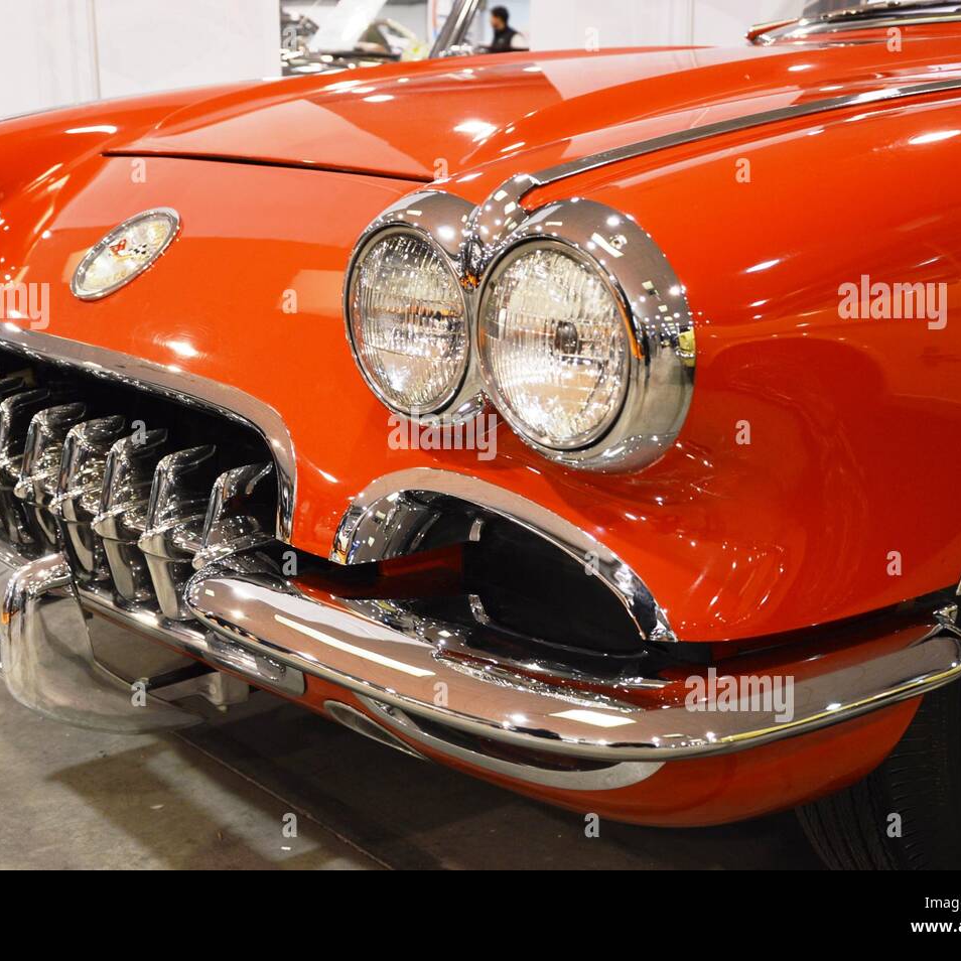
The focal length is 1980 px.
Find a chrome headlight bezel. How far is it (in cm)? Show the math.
Location: (612, 265)
Edges: (406, 196), (686, 406)
Size in the image = sqrt((686 - 406)**2 + (406 - 196)**2) = 350 px
Physical size ~ 22.7 cm
Depth = focal length * physical size / size in the image = 1980 * 22.7 / 350 = 128.4 cm
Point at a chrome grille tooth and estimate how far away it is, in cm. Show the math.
Location: (176, 524)
Edges: (165, 615), (188, 448)
Size in the image = sqrt((188 - 165)**2 + (615 - 448)**2) = 169 px
Physical size ~ 13.7 cm
Depth = focal length * physical size / size in the image = 1980 * 13.7 / 169 = 160.5 cm
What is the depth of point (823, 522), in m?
1.310
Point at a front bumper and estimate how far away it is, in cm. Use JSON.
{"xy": [359, 650], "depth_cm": 138.7}
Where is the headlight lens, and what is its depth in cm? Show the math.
Location: (554, 346)
Edges: (530, 244), (574, 448)
Size in the image = sqrt((574 - 530)**2 + (448 - 244)**2) = 209 px
Physical size ~ 13.8 cm
Depth = focal length * physical size / size in the image = 1980 * 13.8 / 209 = 130.7 cm
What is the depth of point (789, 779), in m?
1.377
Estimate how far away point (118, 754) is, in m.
1.999
